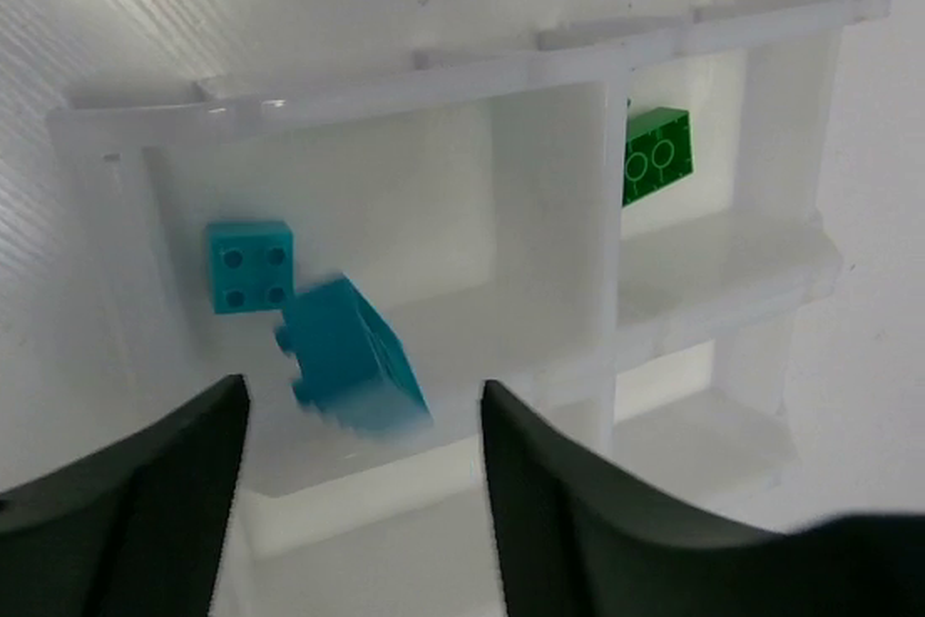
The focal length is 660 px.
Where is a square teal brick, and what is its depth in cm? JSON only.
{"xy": [251, 266], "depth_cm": 25.1}
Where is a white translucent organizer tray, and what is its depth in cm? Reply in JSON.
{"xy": [357, 91], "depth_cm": 18.6}
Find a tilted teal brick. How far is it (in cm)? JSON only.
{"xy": [350, 358], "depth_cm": 23.1}
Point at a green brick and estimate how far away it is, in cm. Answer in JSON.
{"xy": [656, 158], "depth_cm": 30.6}
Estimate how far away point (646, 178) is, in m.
0.308
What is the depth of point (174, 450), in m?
0.101
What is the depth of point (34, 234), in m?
0.238
